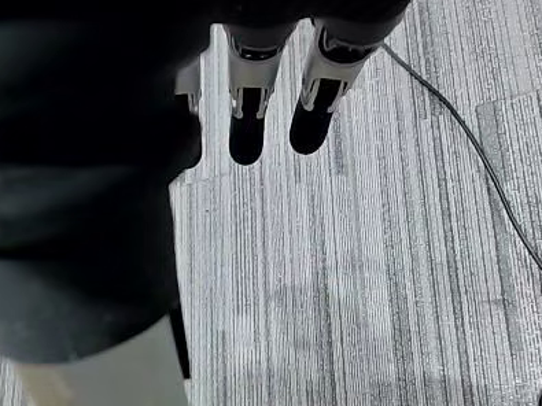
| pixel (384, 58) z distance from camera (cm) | 69.7 |
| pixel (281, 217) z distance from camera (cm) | 70.1 |
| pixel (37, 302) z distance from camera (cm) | 4.8 |
